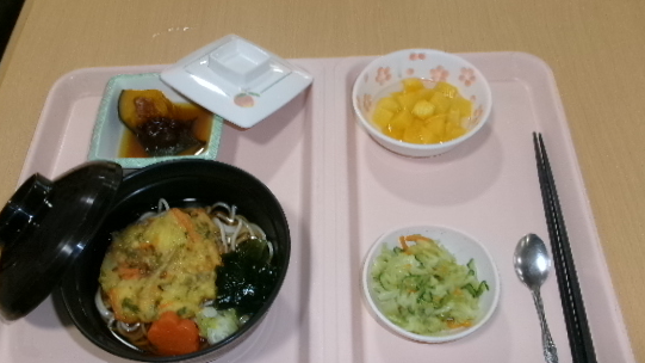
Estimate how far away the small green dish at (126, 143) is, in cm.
53.7
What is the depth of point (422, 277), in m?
0.425
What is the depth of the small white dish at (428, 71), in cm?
52.9
